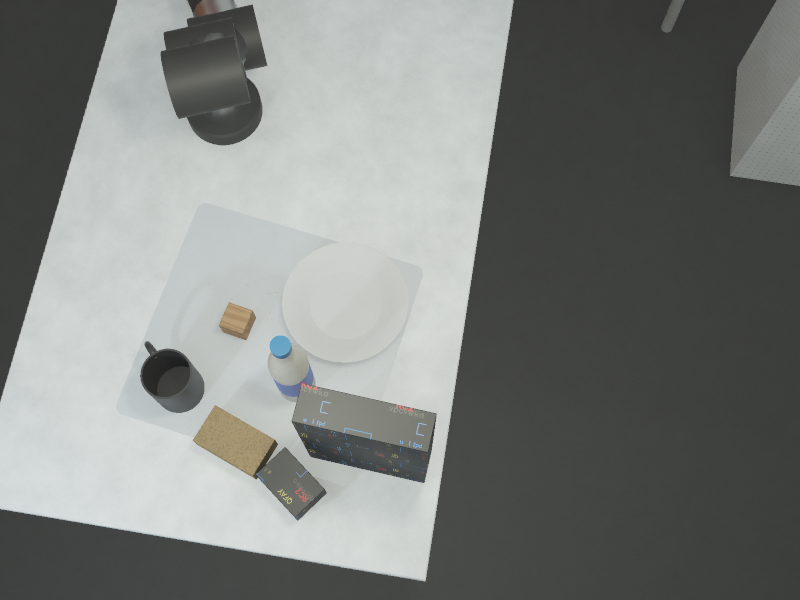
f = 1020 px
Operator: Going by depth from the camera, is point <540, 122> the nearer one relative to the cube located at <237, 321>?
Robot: no
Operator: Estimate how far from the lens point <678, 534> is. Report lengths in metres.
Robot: 2.17 meters
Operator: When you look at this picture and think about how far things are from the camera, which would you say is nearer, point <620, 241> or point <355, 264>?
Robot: point <355, 264>
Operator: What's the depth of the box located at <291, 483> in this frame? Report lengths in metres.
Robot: 1.55 meters
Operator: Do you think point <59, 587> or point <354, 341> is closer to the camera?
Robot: point <354, 341>
